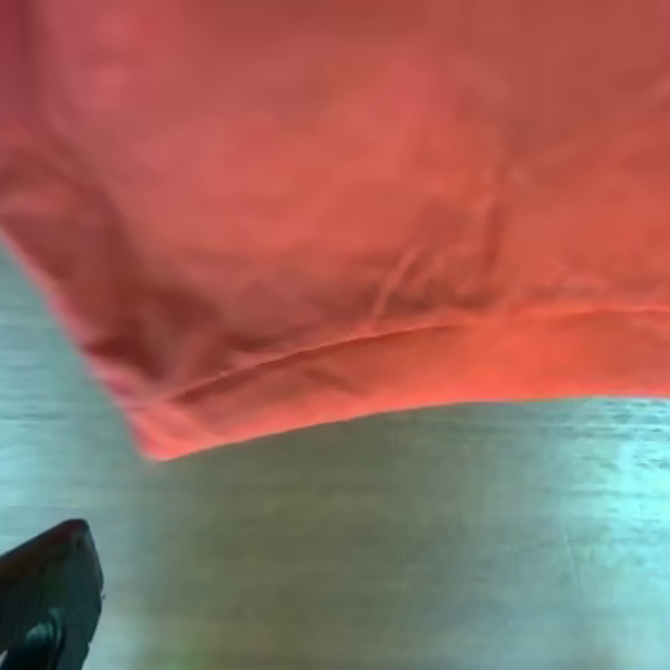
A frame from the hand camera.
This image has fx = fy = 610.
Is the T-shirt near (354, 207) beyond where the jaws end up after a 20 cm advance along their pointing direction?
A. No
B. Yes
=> A.
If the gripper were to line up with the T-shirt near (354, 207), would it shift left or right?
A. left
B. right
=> A.
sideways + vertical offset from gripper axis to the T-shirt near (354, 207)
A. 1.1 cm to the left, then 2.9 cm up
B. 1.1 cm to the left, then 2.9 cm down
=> A.
